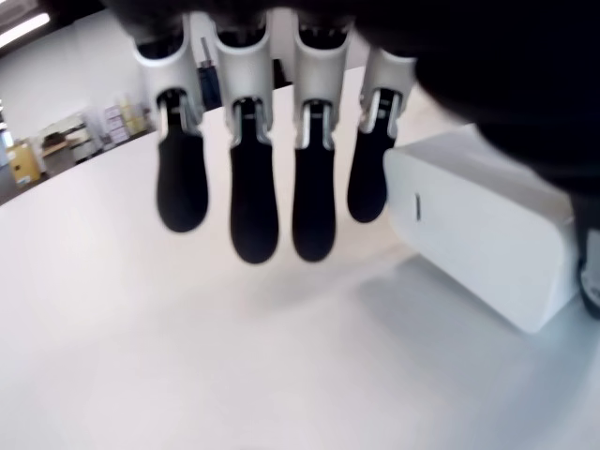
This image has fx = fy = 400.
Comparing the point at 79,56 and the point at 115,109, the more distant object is the point at 115,109.
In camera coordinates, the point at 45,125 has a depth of 4.8 m.
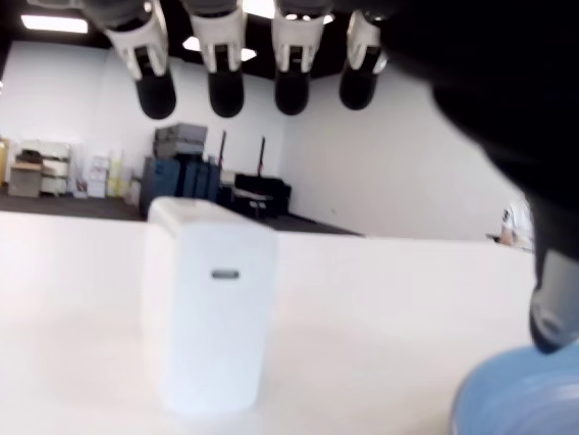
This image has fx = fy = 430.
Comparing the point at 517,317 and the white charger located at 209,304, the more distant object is the point at 517,317.
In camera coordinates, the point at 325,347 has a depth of 0.2 m.
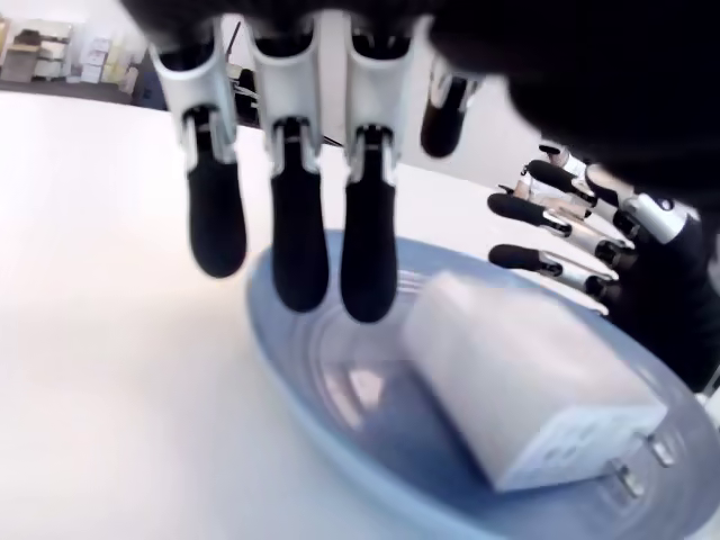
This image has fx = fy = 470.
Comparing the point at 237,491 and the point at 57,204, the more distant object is the point at 57,204.
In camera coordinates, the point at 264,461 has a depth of 0.1 m.
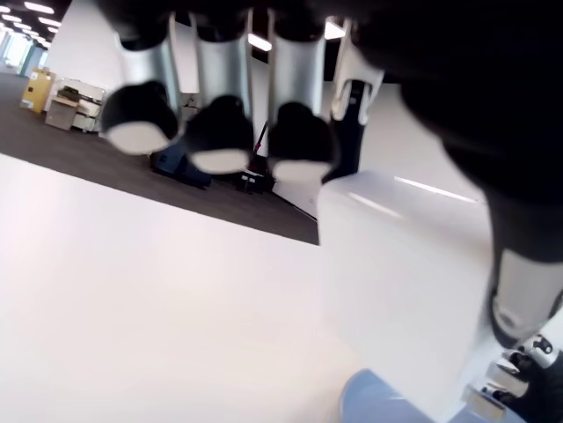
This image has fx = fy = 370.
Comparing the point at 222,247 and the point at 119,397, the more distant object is the point at 222,247.
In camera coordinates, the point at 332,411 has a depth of 0.2 m.
